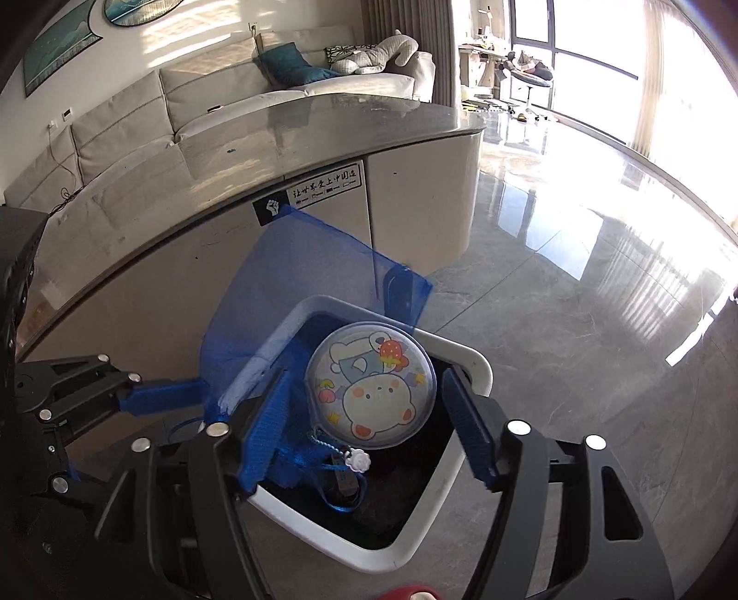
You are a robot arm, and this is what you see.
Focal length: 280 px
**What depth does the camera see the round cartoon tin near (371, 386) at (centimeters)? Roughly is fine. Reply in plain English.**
The estimated depth of the round cartoon tin near (371, 386) from the camera is 11 centimeters.

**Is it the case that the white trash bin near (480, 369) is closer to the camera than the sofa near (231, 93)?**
Yes.

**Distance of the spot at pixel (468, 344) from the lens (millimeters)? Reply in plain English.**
The camera sees the spot at pixel (468, 344) at a depth of 568 millimeters.

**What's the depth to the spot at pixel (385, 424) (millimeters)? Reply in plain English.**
Looking through the camera, the spot at pixel (385, 424) is about 103 millimeters away.

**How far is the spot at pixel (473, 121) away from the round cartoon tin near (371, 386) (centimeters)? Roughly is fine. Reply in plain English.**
Measured point to point, the spot at pixel (473, 121) and the round cartoon tin near (371, 386) are 41 centimeters apart.

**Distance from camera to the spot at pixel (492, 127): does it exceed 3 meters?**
No.

